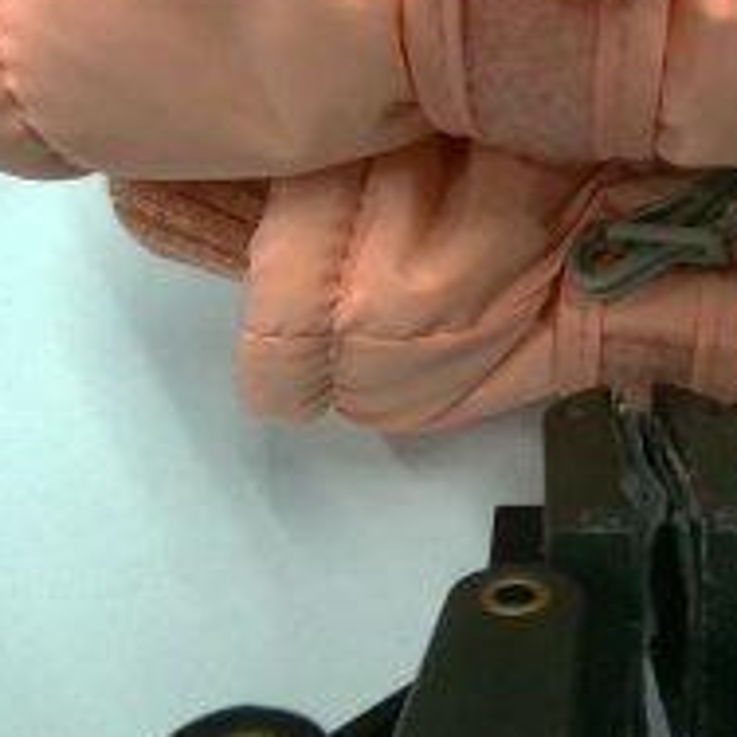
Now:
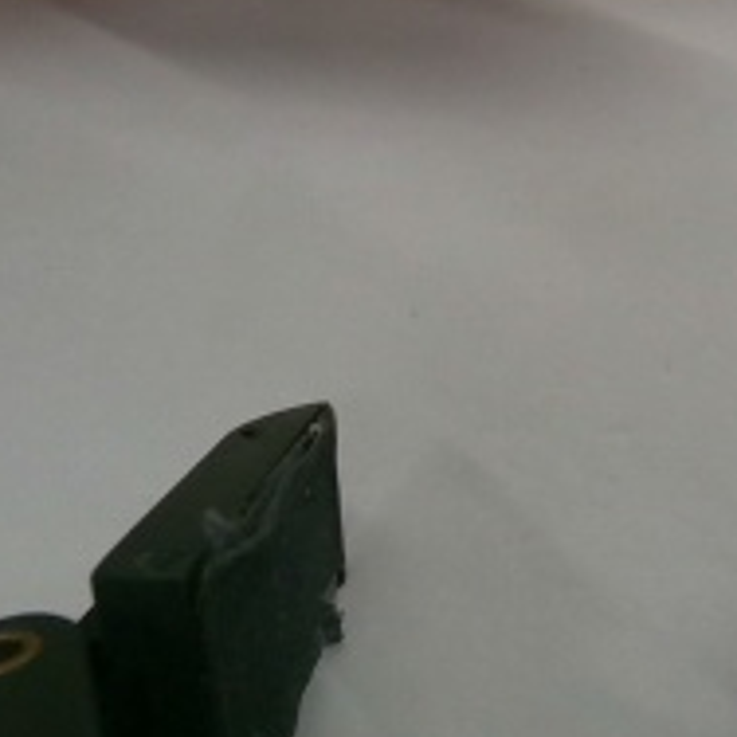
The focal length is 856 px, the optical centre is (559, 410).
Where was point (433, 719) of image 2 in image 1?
out of view
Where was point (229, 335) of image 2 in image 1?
out of view
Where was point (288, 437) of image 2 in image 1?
on the gripper
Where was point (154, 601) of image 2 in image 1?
on the gripper
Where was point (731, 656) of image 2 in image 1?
out of view
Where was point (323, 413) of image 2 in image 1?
on the gripper
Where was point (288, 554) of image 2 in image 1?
on the gripper
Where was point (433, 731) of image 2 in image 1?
out of view
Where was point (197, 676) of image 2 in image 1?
on the gripper
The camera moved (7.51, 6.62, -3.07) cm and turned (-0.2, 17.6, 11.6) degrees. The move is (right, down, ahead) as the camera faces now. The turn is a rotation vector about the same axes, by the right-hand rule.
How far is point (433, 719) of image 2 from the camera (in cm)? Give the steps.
In image 1: out of view, so can't triangulate
Estimated depth: about 9.7 cm
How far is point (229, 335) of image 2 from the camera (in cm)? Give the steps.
In image 1: out of view, so can't triangulate
Estimated depth: about 12.3 cm
